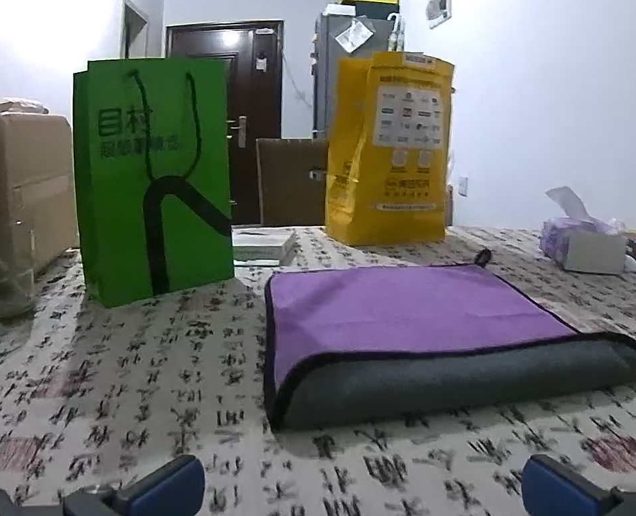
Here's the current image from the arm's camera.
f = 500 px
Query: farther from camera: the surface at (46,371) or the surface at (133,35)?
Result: The surface at (133,35).
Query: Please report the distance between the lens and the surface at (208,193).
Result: Approx. 58.7 centimetres.
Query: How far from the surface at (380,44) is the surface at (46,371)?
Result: Approx. 334.8 centimetres.
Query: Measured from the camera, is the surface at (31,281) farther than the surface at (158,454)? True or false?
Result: True.
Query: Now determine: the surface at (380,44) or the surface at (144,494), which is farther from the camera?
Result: The surface at (380,44).
